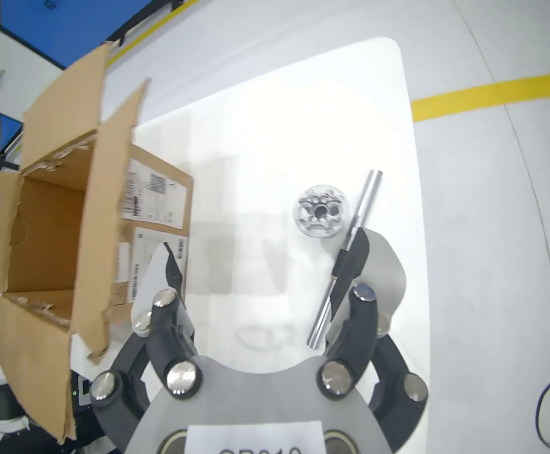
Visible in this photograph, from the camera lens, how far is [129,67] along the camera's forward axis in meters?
1.771

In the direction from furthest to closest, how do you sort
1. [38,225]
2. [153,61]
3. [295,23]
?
[153,61] → [295,23] → [38,225]

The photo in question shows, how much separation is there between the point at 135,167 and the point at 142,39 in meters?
2.409

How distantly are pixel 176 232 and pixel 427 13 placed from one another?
56.65 inches

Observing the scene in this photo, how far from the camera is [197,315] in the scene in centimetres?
33.9

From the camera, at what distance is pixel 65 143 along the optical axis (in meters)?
0.274

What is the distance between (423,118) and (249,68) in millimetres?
986

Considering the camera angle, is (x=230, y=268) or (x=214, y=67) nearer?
(x=230, y=268)

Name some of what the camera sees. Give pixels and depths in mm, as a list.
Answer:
- rod (364, 201): 256 mm
- disc (319, 210): 230 mm

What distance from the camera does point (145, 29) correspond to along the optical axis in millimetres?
1796

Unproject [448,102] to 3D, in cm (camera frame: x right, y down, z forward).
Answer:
(69.4, -46.8, 74.4)

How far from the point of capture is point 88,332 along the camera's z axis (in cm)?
15.9

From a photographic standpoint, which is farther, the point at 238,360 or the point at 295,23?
the point at 295,23

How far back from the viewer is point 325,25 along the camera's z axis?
1.052 meters

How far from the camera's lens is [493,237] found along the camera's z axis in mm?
616

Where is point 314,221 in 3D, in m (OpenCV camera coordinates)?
(0.049, -0.002, 0.227)

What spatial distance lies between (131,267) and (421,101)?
1095 millimetres

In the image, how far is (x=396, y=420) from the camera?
6.3 cm
